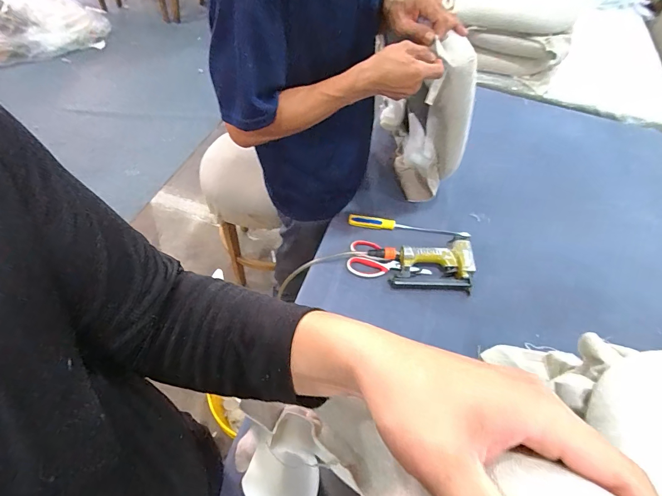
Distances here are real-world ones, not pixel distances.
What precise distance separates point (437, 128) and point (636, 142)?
852 millimetres

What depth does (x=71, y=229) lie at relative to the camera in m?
0.24

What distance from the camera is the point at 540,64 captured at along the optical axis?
4.367 ft

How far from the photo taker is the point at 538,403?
0.583 feet

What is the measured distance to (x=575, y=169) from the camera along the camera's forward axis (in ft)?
3.60

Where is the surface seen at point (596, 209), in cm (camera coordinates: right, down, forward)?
(73.0, -10.7, 100.6)

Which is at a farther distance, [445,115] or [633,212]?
[633,212]

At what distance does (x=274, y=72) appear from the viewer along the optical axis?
58.2 cm

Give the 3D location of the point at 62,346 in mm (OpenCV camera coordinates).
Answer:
(-168, 62, 229)

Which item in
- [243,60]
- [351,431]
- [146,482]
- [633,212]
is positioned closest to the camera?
[351,431]

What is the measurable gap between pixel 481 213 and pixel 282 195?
20.71 inches

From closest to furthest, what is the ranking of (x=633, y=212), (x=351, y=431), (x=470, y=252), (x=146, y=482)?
(x=351, y=431), (x=146, y=482), (x=470, y=252), (x=633, y=212)

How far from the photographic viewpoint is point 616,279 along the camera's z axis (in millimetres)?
848

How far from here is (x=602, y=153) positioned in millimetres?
1113

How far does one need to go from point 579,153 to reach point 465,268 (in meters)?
0.64

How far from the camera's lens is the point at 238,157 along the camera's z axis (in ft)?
3.91

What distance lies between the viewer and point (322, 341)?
0.25m

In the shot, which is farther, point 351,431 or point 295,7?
point 295,7

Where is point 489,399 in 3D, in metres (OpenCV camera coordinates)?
(0.078, 0.075, 0.181)

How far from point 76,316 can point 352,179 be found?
0.66m

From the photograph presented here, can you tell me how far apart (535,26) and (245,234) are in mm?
1428

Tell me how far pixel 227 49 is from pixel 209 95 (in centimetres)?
219.5

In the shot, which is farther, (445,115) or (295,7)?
(445,115)
